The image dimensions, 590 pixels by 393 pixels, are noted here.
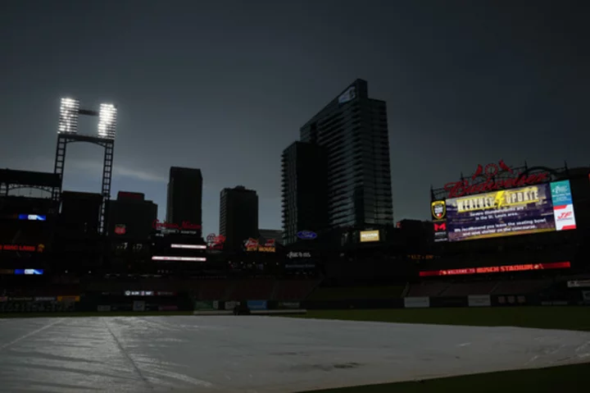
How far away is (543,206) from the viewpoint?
57.8 metres

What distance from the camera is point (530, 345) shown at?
11711 mm

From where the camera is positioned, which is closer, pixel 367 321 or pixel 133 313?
pixel 367 321

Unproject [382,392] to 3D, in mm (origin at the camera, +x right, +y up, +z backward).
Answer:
(1294, -2905, -6293)

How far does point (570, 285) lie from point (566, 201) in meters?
11.8

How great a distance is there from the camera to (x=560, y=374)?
779cm

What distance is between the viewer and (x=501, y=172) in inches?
2499

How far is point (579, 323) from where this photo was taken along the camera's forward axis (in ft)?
70.8

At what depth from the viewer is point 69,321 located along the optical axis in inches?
1200

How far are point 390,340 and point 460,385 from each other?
688cm

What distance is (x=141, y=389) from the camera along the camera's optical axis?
6277mm

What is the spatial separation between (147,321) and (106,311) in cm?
3901

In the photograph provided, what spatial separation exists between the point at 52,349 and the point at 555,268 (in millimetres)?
65160

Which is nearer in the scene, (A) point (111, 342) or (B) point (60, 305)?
(A) point (111, 342)

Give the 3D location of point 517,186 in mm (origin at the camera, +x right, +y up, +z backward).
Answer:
(31854, 1408, -60750)

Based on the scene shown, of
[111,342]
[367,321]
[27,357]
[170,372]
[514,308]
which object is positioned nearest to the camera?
[170,372]

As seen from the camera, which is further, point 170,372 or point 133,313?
point 133,313

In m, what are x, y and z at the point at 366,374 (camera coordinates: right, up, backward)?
(1.29, -3.21, -7.65)

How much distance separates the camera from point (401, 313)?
137 ft

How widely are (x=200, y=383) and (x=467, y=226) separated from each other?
213ft

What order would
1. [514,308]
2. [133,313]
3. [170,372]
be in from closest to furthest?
1. [170,372]
2. [514,308]
3. [133,313]

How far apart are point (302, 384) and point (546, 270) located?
66249mm

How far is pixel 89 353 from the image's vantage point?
10.4 m
